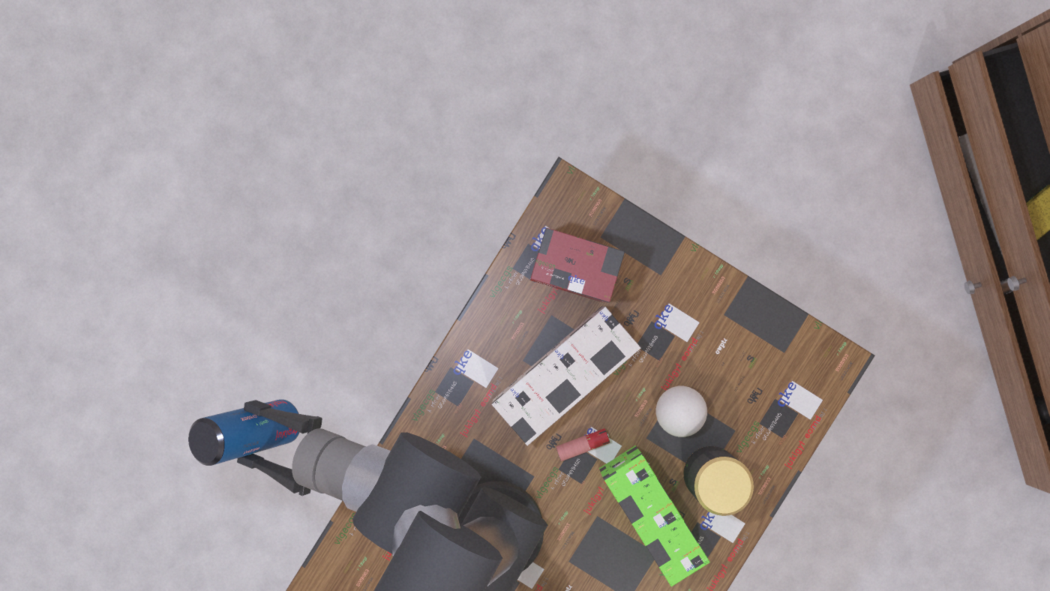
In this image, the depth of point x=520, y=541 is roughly 1.4 meters.
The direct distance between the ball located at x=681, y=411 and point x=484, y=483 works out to 0.3 meters.
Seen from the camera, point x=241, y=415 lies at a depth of 1.3 meters.
